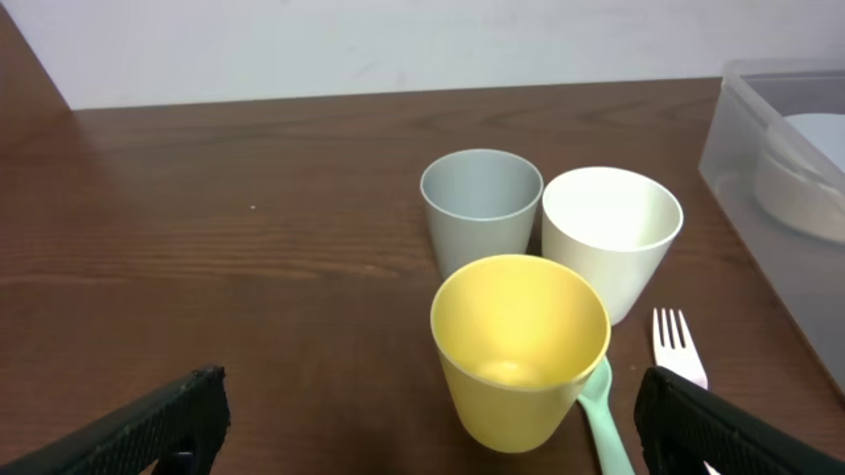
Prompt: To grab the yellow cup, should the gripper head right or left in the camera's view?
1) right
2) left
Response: 1

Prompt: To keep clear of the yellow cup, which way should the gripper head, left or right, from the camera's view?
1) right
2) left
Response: 2

